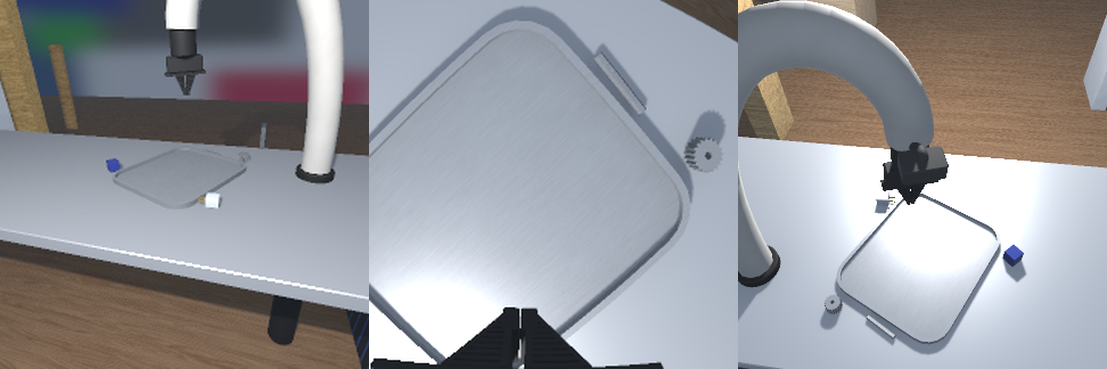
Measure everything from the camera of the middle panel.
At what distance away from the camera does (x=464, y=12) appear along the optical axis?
33.0cm

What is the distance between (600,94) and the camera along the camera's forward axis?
0.34 metres

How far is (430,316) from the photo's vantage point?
1.196 ft

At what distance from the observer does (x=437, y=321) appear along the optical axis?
36.6 centimetres

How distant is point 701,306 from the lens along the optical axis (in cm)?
39.4

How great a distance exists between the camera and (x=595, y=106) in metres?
0.35

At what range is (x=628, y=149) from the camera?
35.9cm
